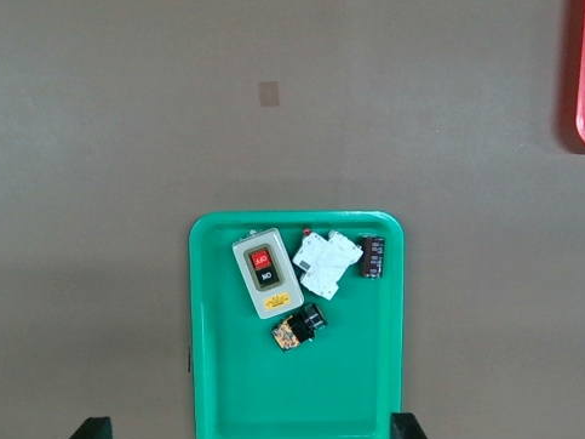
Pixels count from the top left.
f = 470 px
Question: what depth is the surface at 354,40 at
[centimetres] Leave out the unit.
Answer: 58.4

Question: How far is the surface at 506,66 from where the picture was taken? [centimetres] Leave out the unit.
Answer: 59.3

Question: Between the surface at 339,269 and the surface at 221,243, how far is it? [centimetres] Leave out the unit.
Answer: 15.2

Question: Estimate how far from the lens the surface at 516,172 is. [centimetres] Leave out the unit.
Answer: 60.4

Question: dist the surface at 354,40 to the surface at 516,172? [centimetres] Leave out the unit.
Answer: 26.3

